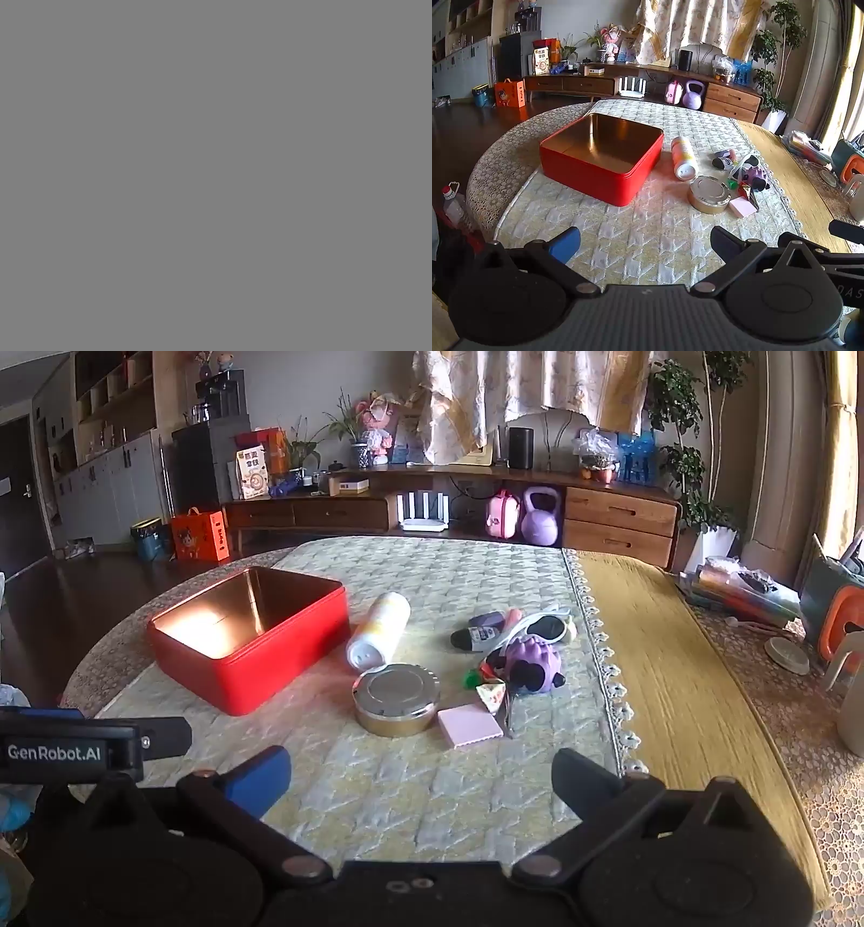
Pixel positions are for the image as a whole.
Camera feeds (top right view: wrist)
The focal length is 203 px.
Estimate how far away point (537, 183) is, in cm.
33.0
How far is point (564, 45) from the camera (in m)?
1.824
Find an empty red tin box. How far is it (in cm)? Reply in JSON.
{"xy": [605, 160], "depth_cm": 40.6}
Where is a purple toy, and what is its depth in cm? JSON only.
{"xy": [758, 177], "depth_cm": 35.7}
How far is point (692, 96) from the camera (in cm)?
164.8
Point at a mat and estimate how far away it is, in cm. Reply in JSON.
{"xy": [661, 230], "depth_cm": 28.7}
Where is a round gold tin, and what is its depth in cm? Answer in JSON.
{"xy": [709, 195], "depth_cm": 32.6}
